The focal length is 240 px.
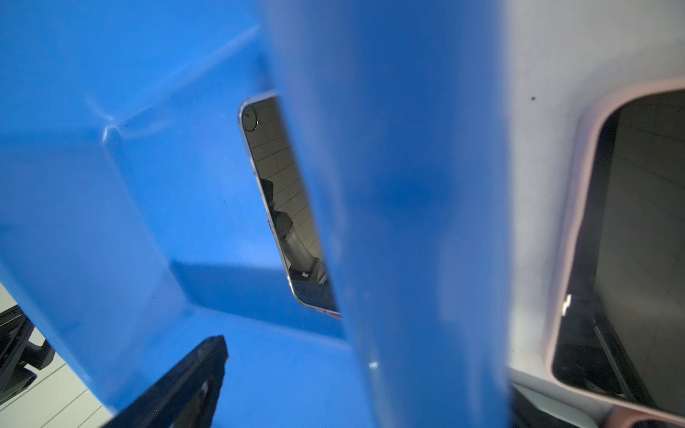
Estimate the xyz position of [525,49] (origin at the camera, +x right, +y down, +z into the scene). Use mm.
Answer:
(79, -64, 99)

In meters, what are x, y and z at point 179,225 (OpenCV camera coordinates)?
(-0.173, 0.011, 0.267)

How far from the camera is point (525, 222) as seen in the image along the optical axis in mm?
124

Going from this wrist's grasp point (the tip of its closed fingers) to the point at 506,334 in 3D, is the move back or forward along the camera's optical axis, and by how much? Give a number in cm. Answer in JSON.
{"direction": "forward", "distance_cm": 5.2}

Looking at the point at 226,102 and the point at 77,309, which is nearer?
the point at 226,102

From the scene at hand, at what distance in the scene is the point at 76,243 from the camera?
0.819 feet

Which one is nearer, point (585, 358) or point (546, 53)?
point (546, 53)

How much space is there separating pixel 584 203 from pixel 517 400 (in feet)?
0.29

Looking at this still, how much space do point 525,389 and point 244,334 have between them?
0.831ft

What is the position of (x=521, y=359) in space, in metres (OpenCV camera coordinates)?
(0.122, 0.088, 0.156)

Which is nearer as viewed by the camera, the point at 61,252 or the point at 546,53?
the point at 546,53

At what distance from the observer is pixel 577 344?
0.13m

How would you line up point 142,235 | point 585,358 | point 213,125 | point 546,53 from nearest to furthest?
point 546,53, point 585,358, point 213,125, point 142,235

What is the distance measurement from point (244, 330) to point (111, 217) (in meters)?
0.19

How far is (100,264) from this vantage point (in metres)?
0.27

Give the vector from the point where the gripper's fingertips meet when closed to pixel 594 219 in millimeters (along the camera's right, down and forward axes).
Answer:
(114, -49, 10)

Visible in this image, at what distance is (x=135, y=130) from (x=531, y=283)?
342 millimetres

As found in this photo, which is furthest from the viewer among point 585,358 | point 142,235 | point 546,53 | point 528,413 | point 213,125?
point 142,235

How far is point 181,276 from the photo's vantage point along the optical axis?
318 millimetres

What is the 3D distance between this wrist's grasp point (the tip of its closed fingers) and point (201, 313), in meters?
0.30

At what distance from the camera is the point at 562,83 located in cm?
9.8

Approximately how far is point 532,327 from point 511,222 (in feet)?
0.23

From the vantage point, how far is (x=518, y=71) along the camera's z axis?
102 millimetres

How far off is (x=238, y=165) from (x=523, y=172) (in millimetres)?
179

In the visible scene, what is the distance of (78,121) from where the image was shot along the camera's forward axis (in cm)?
23.4

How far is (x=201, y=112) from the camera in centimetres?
17.8

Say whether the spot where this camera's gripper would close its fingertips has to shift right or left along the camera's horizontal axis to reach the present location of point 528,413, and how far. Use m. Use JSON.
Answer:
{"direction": "right", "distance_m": 0.050}
